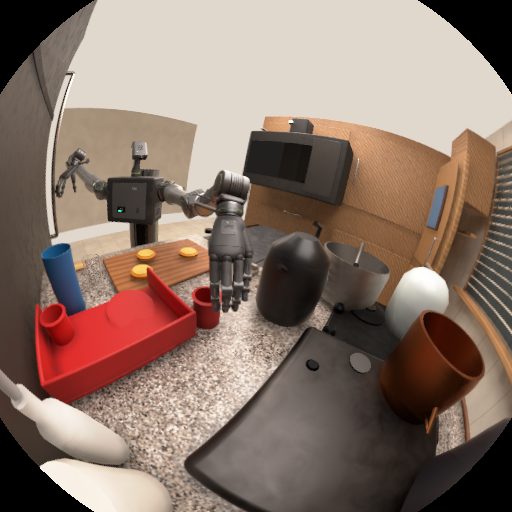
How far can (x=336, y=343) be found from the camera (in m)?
0.44

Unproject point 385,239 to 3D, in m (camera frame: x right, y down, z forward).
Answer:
(1.475, -0.188, 1.711)

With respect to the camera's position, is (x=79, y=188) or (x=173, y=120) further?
(x=173, y=120)

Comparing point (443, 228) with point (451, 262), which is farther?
point (451, 262)

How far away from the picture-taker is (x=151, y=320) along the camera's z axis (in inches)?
16.40

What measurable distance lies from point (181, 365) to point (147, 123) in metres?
4.97

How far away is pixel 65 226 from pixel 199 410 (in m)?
4.68

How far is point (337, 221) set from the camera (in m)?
2.01

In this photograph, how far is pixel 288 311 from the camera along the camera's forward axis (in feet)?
1.64

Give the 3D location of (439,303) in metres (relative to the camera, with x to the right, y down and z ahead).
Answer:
(0.623, 0.161, 0.379)

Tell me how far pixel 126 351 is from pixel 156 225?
3.868 feet

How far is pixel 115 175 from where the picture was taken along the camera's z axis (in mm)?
3024

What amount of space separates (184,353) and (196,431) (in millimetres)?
197

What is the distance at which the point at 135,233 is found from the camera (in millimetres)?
1176

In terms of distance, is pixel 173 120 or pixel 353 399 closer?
pixel 353 399

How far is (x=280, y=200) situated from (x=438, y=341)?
231.4 cm

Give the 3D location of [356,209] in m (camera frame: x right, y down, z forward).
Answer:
(1.158, -0.536, 1.839)

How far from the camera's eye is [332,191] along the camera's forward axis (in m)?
1.56

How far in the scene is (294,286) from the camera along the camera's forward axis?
46.6 cm

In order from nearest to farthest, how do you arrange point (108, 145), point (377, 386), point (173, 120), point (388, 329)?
point (377, 386) < point (388, 329) < point (108, 145) < point (173, 120)

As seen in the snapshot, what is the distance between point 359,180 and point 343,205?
0.36 metres

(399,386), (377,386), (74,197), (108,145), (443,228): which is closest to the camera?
(399,386)

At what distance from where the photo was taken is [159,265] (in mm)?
673
